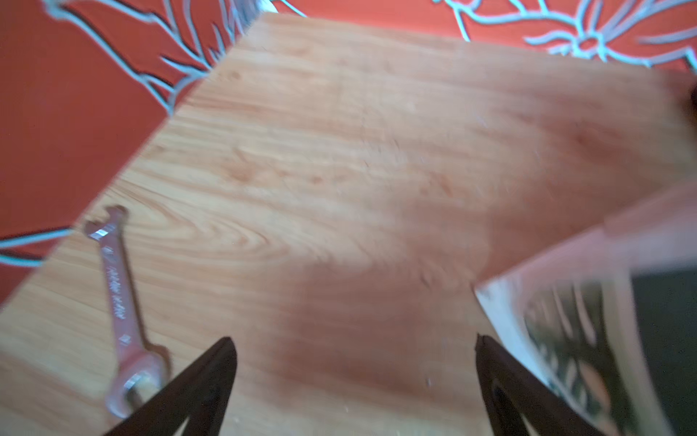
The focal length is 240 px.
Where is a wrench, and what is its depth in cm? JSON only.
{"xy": [141, 362], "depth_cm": 15.0}
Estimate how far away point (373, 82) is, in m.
0.297
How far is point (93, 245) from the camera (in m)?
0.191
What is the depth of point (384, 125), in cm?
25.8
